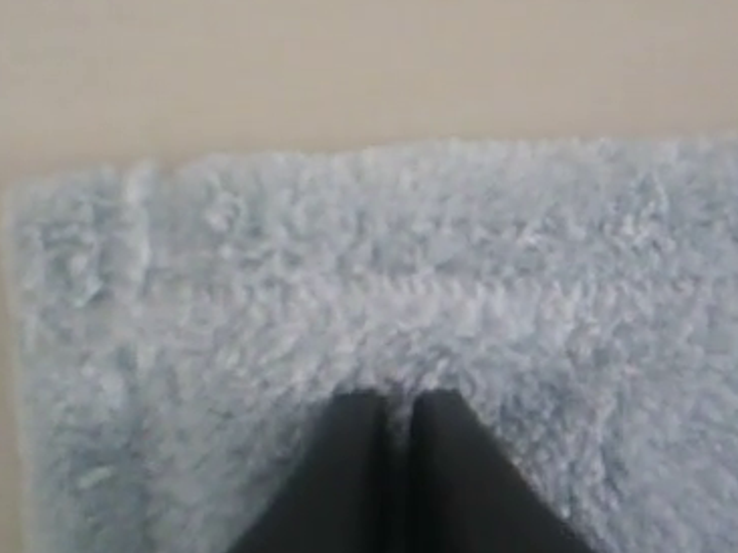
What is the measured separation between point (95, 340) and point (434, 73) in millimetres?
61

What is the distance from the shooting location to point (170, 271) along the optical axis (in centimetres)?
13.5

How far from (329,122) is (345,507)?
0.228 ft

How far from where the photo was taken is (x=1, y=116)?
0.141 m

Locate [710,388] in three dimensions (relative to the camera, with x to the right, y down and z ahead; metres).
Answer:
(0.047, 0.015, 0.136)

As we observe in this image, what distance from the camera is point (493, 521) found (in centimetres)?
8.6

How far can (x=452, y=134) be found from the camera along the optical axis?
0.144m

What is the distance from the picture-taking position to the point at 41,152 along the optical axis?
14.1cm

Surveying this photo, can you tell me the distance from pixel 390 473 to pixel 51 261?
0.055m

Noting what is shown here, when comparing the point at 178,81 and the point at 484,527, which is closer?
the point at 484,527

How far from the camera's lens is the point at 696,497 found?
135 millimetres

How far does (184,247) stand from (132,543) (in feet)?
0.128

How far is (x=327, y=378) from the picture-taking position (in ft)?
0.436

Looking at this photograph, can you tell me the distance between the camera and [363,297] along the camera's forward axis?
0.444 feet

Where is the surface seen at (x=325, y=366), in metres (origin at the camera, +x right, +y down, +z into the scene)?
(-0.006, 0.012, 0.133)

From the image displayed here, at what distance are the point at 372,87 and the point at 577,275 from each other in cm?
4.0

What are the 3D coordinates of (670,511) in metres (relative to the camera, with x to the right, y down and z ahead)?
(0.041, 0.032, 0.134)

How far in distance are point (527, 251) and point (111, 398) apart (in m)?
0.059

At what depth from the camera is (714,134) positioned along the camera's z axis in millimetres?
145

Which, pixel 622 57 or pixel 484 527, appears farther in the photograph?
pixel 622 57
